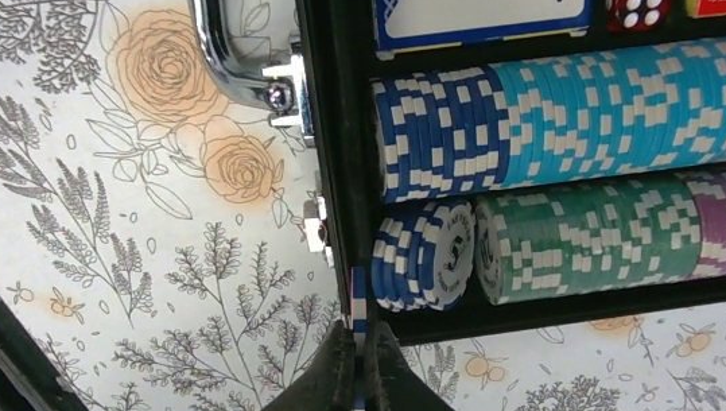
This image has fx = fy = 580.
How much more depth does the point at x=600, y=353 have than the point at x=604, y=231 in centimetres? A rough figure will do. Reply in plain English.
=> That's about 8 cm.
Which lies at the greater depth: the point at x=683, y=217 or the point at x=179, y=224? Reply in plain English.
=> The point at x=179, y=224.
depth of the point at x=488, y=307
In centimetres, please. A rough figure will do. Reply in plain English.
=> The camera is 21 cm from the point at x=488, y=307.
how much further is the point at x=218, y=127 than the point at x=416, y=384 from the cam
In centimetres, please. A rough figure will do. Reply in plain English.
=> 12 cm farther.
